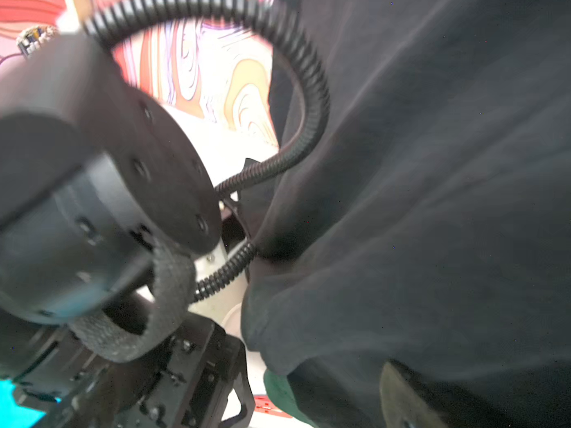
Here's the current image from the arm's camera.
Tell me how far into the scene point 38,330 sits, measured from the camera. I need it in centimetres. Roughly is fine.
10 cm
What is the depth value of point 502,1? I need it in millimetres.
74 mm
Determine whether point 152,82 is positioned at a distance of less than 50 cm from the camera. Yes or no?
no
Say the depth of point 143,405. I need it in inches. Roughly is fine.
3 in
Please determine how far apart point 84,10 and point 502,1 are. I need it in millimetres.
435 mm
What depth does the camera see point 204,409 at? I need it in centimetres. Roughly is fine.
14 cm
